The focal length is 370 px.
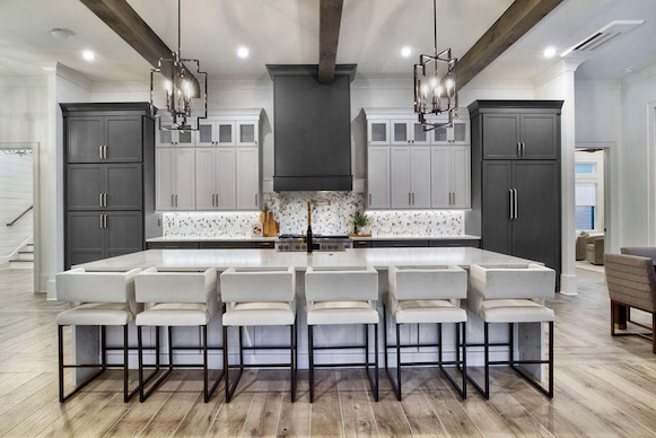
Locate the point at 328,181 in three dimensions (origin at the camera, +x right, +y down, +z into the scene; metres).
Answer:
(0.00, -0.51, 5.02)

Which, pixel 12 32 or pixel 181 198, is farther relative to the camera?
pixel 181 198

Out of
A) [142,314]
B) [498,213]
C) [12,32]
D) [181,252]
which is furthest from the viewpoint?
[498,213]

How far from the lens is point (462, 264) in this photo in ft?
8.71

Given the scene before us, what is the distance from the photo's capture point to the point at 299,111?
16.4ft

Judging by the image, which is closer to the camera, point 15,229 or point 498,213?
point 498,213

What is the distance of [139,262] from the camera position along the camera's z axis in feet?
9.11

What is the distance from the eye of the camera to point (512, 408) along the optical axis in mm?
2375

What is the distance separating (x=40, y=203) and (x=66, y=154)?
3.43 ft

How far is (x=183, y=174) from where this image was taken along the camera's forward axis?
522 cm

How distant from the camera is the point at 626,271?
3.49 metres

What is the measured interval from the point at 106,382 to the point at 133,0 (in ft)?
10.8

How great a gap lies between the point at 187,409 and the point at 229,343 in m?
0.60

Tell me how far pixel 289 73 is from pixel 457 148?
2.57 m

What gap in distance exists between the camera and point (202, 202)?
524cm

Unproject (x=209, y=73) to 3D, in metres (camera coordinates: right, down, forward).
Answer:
(-1.72, -2.10, 5.33)

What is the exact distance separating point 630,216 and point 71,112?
8405 mm

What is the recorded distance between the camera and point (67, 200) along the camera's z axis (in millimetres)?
5026

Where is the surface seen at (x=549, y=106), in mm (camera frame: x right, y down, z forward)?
(3044, -1550, 5219)

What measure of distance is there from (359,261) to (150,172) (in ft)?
12.4

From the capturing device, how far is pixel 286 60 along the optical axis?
15.9 ft

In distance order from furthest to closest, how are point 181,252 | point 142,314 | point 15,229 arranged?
point 15,229
point 181,252
point 142,314
